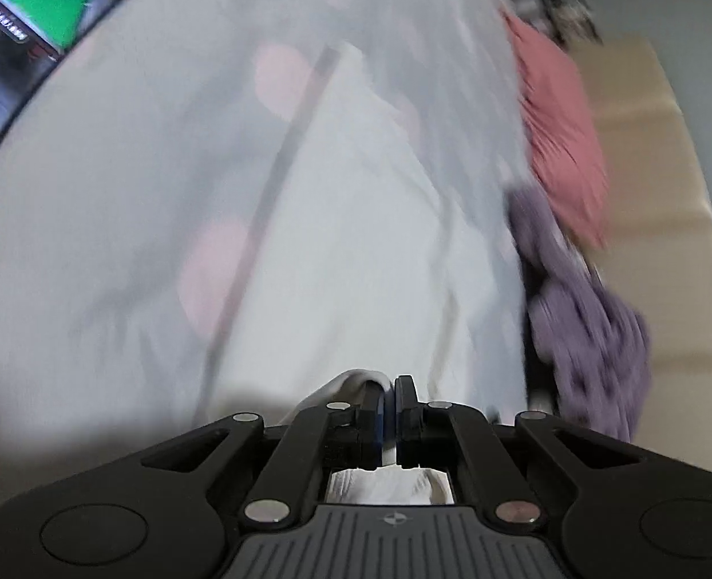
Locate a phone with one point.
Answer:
(31, 29)

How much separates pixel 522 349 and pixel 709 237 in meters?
0.929

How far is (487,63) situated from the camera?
78.0 centimetres

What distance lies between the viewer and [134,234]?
0.180m

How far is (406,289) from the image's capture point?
37.3cm

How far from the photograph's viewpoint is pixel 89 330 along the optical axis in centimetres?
15.7

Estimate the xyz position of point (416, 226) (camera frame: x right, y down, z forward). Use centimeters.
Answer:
(5.8, -6.1, 40.6)

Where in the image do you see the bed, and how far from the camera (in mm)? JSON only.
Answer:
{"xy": [105, 258], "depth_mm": 167}

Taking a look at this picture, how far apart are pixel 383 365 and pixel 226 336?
0.490ft

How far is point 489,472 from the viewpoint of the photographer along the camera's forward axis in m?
0.068

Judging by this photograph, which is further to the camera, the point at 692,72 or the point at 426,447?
the point at 692,72

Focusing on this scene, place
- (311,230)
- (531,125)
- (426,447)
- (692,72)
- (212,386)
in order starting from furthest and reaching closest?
(692,72) > (531,125) > (311,230) > (212,386) > (426,447)

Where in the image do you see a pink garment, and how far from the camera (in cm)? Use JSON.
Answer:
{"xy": [563, 132], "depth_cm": 99.4}

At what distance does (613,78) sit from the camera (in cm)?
133.6

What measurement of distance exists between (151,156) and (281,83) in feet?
0.399

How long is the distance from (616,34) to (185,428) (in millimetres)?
2211

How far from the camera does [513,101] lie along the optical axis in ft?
3.005

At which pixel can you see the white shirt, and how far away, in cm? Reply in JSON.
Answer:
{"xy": [368, 247], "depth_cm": 33.4}

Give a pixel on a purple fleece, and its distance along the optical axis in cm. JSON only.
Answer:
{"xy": [592, 338], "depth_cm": 68.2}

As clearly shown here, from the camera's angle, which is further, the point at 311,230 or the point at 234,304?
the point at 311,230

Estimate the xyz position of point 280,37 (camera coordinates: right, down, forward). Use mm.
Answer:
(-59, -184, 271)

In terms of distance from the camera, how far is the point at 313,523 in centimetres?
5.9
